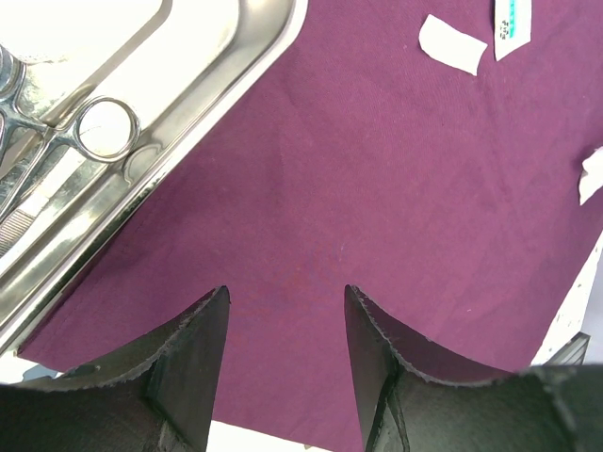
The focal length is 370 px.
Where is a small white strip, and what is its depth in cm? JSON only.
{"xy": [448, 46], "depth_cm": 26.1}
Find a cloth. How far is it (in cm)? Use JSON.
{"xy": [383, 169], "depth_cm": 25.8}
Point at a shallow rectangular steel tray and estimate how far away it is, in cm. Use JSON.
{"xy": [176, 58], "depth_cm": 16.3}
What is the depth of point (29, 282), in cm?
13.8
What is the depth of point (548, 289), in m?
0.519
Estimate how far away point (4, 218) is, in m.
0.141
